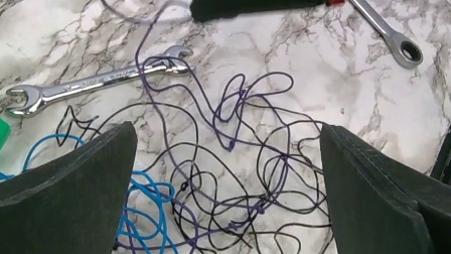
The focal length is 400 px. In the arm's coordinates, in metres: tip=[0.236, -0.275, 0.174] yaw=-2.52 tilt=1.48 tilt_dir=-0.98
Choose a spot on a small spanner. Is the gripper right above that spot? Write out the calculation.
Small spanner: pixel (39, 97)
Spot straight below the gripper: (164, 229)
Gap right in the picture ≈ -0.100 m
Gap up in the picture ≈ 0.085 m
Picture right, in the arm's axes = (cos(yaw), sin(yaw)) = (cos(-2.52), sin(-2.52)) = (-0.813, -0.582)
Picture up, in the arm's axes = (-sin(yaw), cos(yaw)) = (0.582, -0.813)
Move = gap right × picture right + gap up × picture up = -0.100 × (-0.813, -0.582) + 0.085 × (0.582, -0.813) = (0.131, -0.011) m
Goal = tip + move = (0.236, -0.275) + (0.131, -0.011) = (0.367, -0.286) m
Distance to move = √(0.131² + (-0.011)²) = 0.131 m
Lined up (within 0.02 m)? 0.131 ≥ 0.02, so no
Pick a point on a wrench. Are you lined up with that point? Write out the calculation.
Wrench: pixel (407, 51)
Spot straight below the gripper: (164, 229)
Gap right in the picture ≈ 0.263 m
Gap up in the picture ≈ 0.228 m
Picture right, in the arm's axes = (cos(yaw), sin(yaw)) = (cos(-2.52), sin(-2.52)) = (-0.813, -0.582)
Picture up, in the arm's axes = (-sin(yaw), cos(yaw)) = (0.582, -0.813)
Move = gap right × picture right + gap up × picture up = 0.263 × (-0.813, -0.582) + 0.228 × (0.582, -0.813) = (-0.081, -0.338) m
Goal = tip + move = (0.236, -0.275) + (-0.081, -0.338) = (0.155, -0.613) m
Distance to move = √((-0.081)² + (-0.338)²) = 0.348 m
Lined up (within 0.02 m)? 0.348 ≥ 0.02, so no
